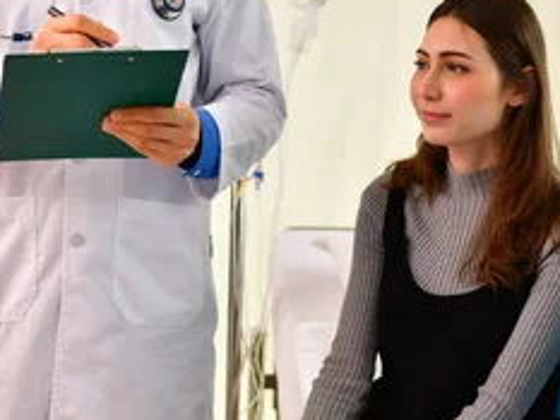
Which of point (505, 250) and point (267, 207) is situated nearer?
point (505, 250)

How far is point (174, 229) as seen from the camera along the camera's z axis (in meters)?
2.28

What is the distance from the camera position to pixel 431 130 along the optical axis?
7.36 ft

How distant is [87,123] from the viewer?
2103 mm

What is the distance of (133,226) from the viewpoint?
225 cm

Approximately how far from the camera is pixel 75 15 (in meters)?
2.10

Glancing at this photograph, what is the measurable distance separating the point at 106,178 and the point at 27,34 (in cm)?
22

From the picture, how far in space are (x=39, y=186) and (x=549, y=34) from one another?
1980mm

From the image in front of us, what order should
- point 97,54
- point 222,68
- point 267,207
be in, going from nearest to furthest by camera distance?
1. point 97,54
2. point 222,68
3. point 267,207

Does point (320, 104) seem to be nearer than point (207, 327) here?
No

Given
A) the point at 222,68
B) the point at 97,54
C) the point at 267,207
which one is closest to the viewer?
the point at 97,54

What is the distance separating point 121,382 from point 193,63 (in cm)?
46

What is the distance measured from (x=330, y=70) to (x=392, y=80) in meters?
0.15

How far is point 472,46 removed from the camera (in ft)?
7.36

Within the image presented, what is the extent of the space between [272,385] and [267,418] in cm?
85

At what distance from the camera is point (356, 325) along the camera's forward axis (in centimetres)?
232

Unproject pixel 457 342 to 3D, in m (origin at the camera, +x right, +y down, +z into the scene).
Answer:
(0.24, 0.18, 2.21)

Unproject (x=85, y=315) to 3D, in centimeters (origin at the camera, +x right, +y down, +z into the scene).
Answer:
(-26, 14, 224)

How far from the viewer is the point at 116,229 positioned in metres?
2.25

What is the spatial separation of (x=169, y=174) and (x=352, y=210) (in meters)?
1.67

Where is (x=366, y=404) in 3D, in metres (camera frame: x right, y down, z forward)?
(0.12, 0.27, 2.32)

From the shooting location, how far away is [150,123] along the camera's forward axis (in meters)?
2.12
